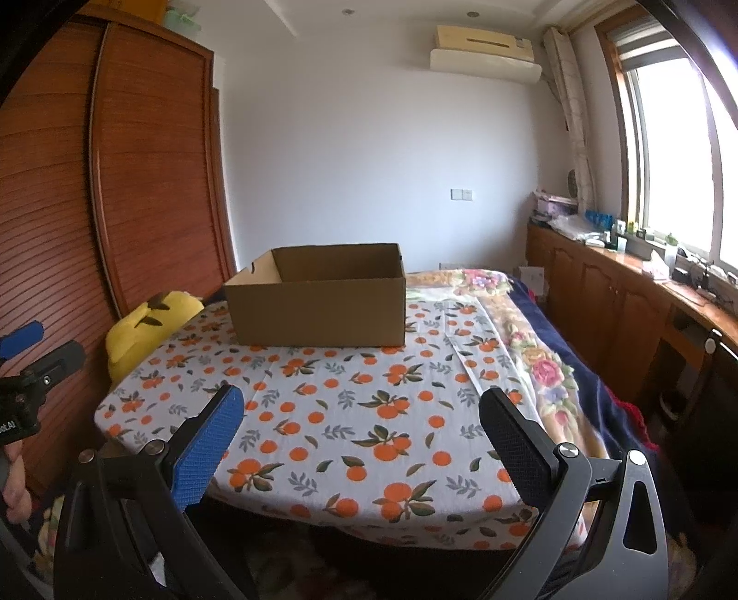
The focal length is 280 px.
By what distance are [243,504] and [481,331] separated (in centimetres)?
46.7

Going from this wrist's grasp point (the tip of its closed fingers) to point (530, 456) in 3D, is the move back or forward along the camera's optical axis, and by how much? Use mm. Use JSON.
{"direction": "back", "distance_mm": 63}

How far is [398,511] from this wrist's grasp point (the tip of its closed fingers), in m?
0.179

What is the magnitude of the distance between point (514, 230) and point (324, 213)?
1558 mm

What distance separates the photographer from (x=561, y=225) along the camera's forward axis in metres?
1.503

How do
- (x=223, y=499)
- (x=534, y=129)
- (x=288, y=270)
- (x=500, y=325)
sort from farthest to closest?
(x=534, y=129)
(x=500, y=325)
(x=288, y=270)
(x=223, y=499)

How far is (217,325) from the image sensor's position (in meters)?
0.568

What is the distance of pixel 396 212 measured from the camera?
2.114 metres

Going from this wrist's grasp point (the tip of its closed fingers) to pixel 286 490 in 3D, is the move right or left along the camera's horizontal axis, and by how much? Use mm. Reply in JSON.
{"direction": "left", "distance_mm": 78}

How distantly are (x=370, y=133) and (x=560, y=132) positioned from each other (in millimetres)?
1612

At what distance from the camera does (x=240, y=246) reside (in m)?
2.381

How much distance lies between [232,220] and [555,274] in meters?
2.641

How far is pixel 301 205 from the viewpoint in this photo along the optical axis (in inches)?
85.59

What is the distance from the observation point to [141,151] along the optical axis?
0.691 meters

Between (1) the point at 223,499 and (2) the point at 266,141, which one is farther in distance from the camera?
(2) the point at 266,141

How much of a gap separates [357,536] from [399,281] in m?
0.342

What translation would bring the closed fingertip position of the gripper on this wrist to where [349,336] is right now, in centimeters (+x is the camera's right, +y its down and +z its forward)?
(-2.2, 1.4, 33.7)

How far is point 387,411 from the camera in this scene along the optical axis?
339mm

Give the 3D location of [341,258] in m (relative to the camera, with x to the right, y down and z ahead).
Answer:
(-0.047, -0.108, 0.640)

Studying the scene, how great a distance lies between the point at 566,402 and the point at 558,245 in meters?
1.403

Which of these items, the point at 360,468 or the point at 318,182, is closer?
the point at 360,468

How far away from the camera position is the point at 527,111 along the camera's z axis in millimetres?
1585

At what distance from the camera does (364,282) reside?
1.375ft

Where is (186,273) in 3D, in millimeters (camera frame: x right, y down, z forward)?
(-757, -137, 1054)

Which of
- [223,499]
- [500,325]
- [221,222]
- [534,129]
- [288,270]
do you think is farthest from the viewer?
[534,129]

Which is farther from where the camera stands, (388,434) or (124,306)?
(124,306)

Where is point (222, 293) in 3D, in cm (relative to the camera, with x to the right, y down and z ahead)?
(-67.8, -6.0, 126.1)
